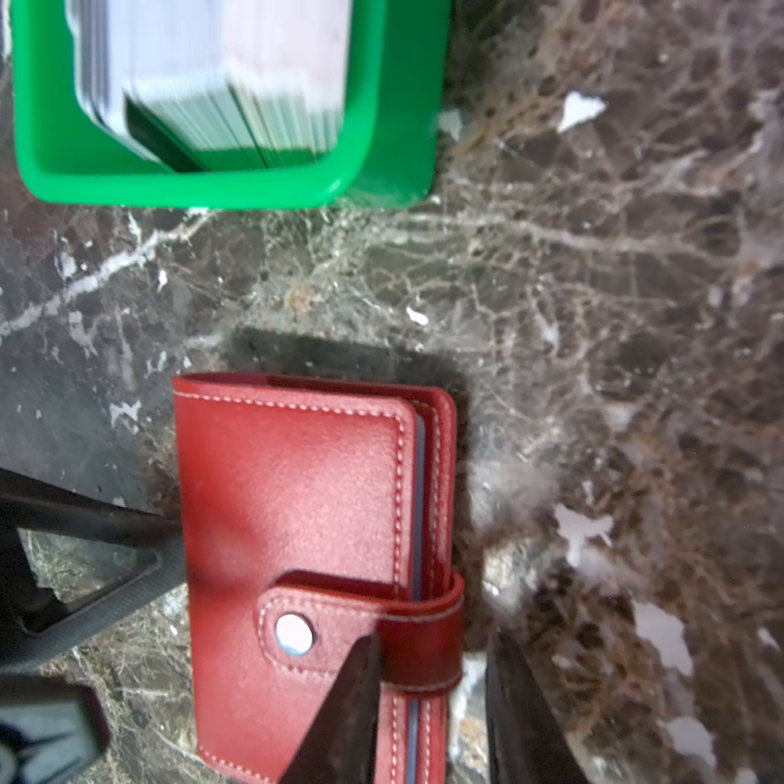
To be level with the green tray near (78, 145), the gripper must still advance six centimetres.
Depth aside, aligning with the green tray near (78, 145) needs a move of eight centimetres left and nine centimetres up.
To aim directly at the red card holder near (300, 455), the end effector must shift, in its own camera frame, up.
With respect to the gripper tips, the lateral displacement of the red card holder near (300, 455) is three centimetres left.
